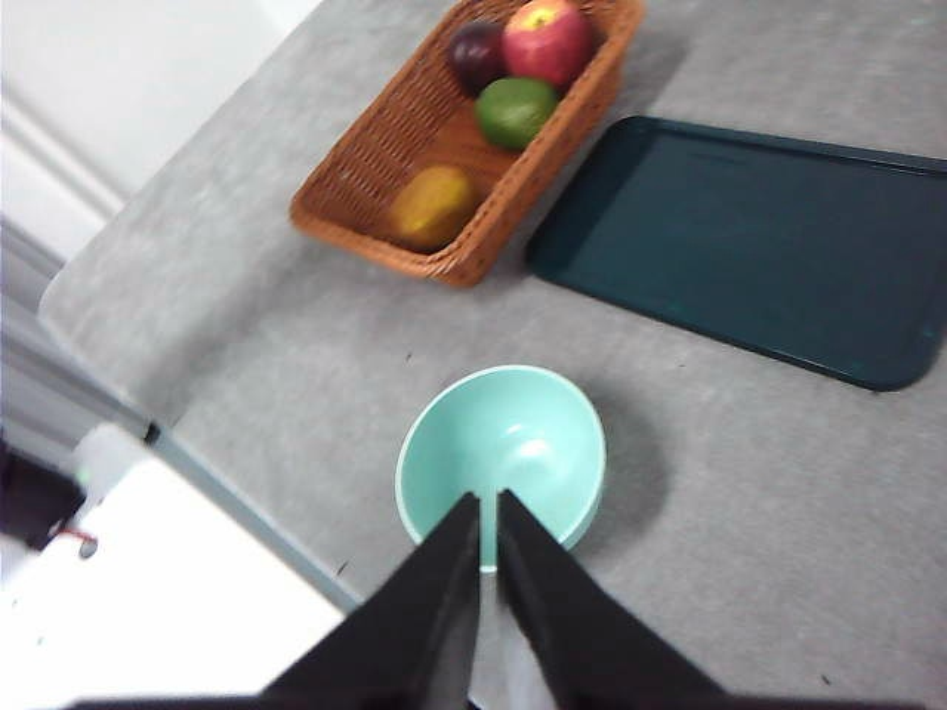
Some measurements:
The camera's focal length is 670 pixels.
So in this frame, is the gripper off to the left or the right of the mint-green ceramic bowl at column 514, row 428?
left
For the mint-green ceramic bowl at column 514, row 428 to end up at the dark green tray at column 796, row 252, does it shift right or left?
right
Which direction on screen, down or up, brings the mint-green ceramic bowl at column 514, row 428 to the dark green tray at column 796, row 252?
up
